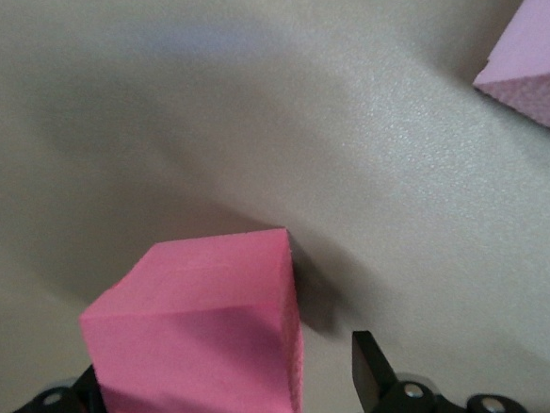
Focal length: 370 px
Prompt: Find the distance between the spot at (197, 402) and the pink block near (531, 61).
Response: Roughly 138 millimetres in a straight line.

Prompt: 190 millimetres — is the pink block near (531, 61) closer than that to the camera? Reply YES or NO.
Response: YES

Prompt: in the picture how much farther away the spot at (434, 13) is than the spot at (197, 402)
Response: I'd say 21 millimetres.

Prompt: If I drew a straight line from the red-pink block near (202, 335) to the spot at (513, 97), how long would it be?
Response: Around 125 millimetres, point to point.

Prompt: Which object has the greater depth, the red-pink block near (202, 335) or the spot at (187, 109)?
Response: It would be the spot at (187, 109).

